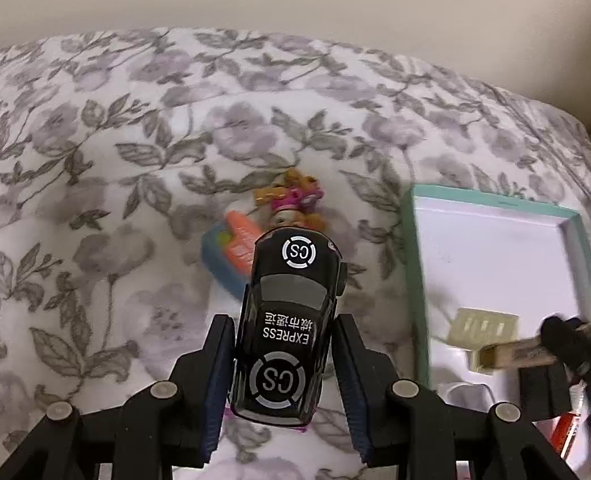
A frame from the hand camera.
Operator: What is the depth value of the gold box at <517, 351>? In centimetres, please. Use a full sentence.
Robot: Looking through the camera, the gold box at <517, 351> is about 15.1cm away.
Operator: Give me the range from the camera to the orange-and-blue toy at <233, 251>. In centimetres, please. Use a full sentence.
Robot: The estimated depth of the orange-and-blue toy at <233, 251> from the camera is 21.2cm.
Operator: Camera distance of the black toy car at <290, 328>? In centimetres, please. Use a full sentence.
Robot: The camera is separated from the black toy car at <290, 328> by 10.5cm.
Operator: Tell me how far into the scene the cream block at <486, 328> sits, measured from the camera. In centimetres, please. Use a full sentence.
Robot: Along the camera's viewing axis, the cream block at <486, 328> is 21.2cm out.
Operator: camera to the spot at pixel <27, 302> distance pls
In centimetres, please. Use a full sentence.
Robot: By my estimate, the spot at pixel <27, 302> is 21.7cm from the camera.
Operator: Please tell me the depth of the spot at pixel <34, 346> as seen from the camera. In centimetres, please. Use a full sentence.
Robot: The depth of the spot at pixel <34, 346> is 20.4cm.
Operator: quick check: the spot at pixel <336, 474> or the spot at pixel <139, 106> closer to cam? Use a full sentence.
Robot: Of the spot at pixel <336, 474> and the spot at pixel <139, 106>, the one in front from the camera's view is the spot at pixel <336, 474>.
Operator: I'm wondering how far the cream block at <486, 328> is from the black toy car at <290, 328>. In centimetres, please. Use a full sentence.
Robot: In the real scene, the black toy car at <290, 328> and the cream block at <486, 328> are separated by 17.5cm, point to point.
